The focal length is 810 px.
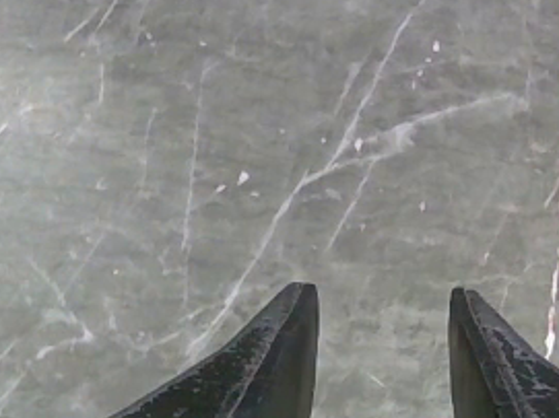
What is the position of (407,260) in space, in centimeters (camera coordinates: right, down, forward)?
(6.9, 2.7, 42.6)

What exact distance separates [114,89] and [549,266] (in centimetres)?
25.7

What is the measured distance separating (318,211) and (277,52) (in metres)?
0.087

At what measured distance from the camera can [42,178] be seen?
1.244 ft

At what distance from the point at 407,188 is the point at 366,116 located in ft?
0.148

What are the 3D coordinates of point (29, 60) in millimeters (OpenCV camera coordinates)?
(-114, -69, 389)

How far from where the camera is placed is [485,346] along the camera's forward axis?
4.33 inches

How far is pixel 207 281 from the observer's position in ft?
1.284

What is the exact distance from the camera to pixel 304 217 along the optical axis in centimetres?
41.4

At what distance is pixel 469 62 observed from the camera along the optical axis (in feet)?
1.531

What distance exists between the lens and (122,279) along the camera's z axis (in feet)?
1.248

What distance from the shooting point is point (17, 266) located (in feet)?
1.207

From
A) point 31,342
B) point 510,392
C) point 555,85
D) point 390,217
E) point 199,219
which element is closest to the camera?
point 510,392

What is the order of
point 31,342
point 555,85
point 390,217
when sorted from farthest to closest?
point 555,85 > point 390,217 > point 31,342

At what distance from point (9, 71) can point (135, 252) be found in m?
0.100

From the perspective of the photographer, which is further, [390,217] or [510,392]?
[390,217]

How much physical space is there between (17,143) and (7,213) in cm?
3.2

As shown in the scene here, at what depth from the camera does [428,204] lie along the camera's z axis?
438mm

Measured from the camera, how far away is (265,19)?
43.1cm

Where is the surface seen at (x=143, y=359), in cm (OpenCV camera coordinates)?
(-6.0, 6.8, 37.5)

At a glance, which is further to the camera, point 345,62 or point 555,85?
point 555,85

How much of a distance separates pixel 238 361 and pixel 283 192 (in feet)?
1.006

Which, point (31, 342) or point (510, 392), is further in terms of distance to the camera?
point (31, 342)
